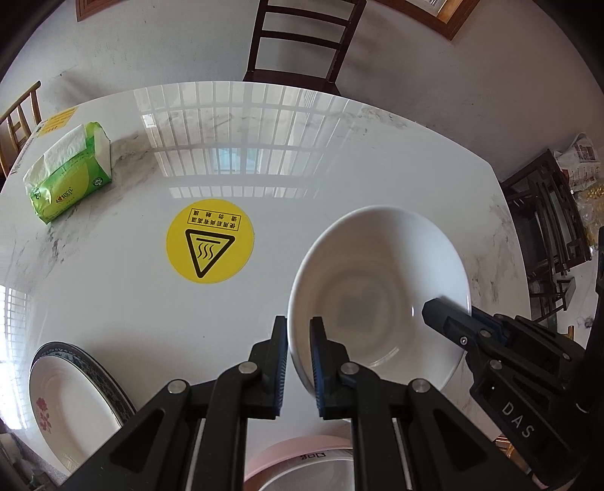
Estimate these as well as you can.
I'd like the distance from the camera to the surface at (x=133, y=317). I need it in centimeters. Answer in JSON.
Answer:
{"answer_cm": 19.4}
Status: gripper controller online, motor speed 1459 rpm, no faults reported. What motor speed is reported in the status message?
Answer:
The reported motor speed is 1459 rpm.
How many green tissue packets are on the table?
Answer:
There is one green tissue packet on the table.
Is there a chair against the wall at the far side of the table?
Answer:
Yes, a dark wooden chair stands at the far side of the table.
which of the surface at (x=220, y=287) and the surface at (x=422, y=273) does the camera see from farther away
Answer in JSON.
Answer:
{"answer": "surface at (x=220, y=287)"}
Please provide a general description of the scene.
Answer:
A glossy, pale table with marble-like veining fills most of the view, with wooden chairs placed around it. Black gripper fingers are positioned at a white bowl, while other dishes, a green tissue packet and a yellow warning label are also on the table. Light from a window is reflected on the tabletop.
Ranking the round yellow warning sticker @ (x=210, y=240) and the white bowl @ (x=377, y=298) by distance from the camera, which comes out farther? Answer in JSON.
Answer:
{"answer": "round yellow warning sticker"}
